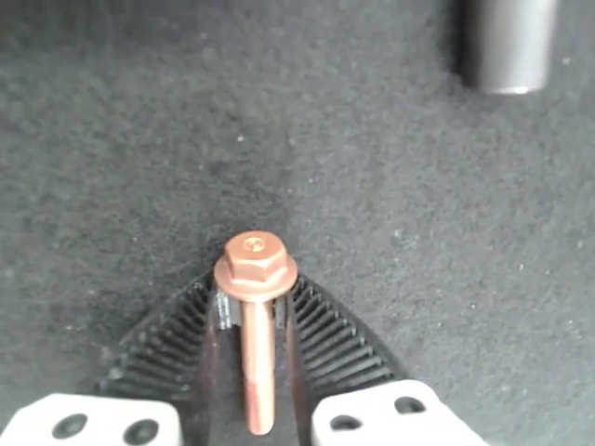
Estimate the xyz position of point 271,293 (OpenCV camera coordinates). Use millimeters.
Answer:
(-5, 19, 107)

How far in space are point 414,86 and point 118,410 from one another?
3.80 inches

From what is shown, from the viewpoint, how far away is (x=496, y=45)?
0.322ft

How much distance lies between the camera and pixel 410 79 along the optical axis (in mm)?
107

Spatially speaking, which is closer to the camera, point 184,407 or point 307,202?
point 184,407

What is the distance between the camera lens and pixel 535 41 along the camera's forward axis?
0.098 metres

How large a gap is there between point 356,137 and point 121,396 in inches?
3.13

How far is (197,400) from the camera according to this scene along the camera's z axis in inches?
3.28

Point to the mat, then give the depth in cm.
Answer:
(139, 139), 10.5 cm

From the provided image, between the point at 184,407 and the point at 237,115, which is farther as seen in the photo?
the point at 237,115

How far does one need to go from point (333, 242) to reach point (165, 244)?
4.7 centimetres

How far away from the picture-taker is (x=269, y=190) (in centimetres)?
11.4

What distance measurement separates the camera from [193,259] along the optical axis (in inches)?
4.74

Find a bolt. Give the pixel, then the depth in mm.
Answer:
(254, 346), 118 mm

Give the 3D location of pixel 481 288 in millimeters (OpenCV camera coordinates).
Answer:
(62, 23, 137)

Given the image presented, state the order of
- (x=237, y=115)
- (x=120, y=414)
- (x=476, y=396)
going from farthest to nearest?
(x=476, y=396)
(x=237, y=115)
(x=120, y=414)

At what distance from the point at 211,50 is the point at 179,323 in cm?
6.4

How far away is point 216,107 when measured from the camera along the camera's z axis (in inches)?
4.07

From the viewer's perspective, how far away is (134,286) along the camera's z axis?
0.122 metres
